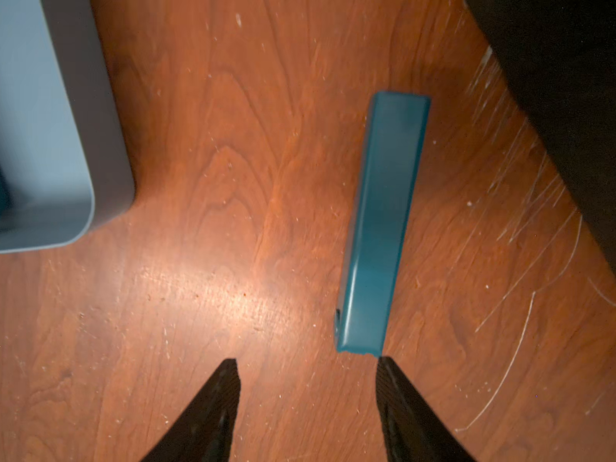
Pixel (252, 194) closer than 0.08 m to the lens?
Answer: No
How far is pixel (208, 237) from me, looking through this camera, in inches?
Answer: 7.0 in
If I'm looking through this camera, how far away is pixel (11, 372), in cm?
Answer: 21.5 cm
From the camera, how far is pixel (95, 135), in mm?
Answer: 141 mm
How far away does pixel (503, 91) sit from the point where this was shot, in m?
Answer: 0.143 m
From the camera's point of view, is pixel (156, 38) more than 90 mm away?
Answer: Yes
